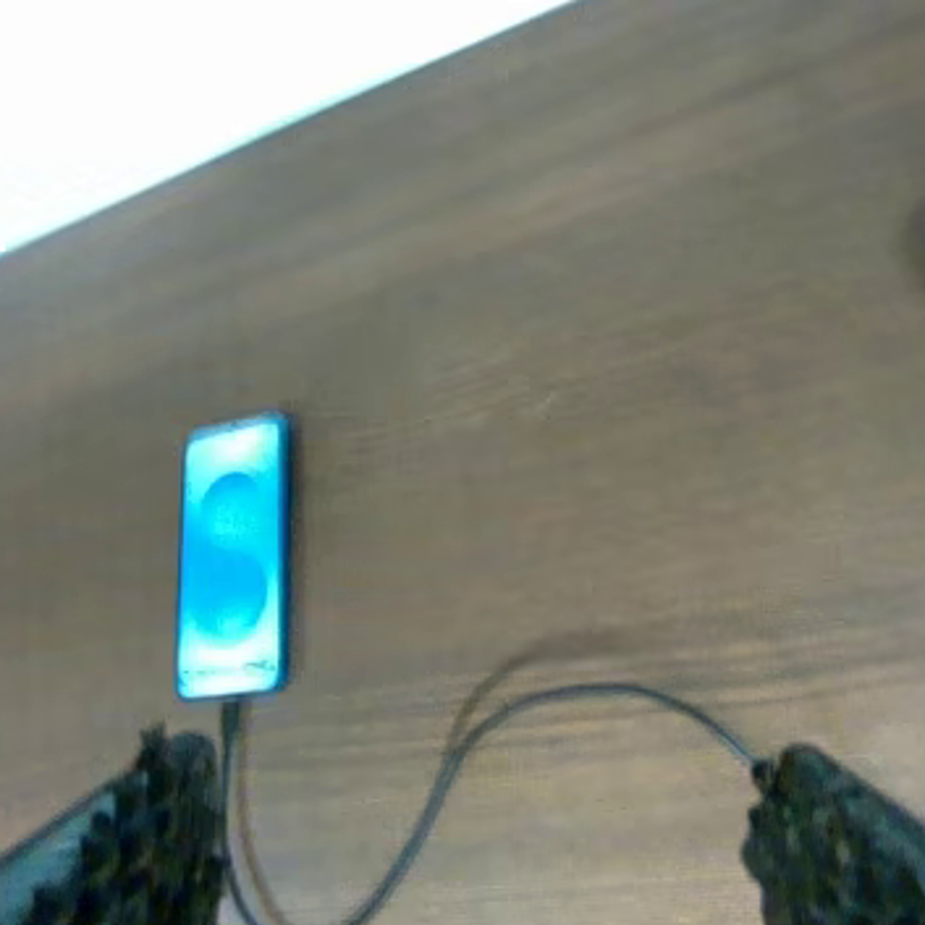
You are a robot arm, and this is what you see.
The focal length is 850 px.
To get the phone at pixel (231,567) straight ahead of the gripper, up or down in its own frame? down
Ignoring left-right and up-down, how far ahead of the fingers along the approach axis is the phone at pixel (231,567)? 13.8 inches
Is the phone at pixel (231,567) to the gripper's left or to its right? left
